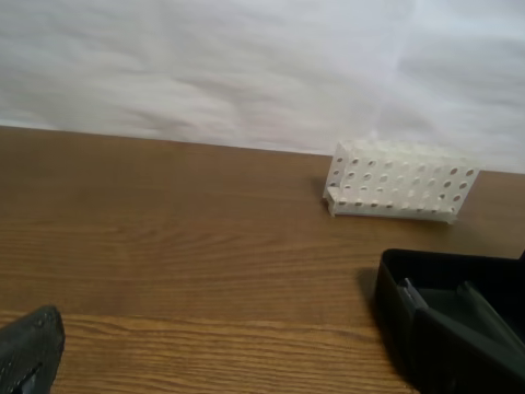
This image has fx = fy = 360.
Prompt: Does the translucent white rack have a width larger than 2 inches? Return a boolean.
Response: true

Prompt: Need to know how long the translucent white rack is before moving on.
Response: 7.4 inches

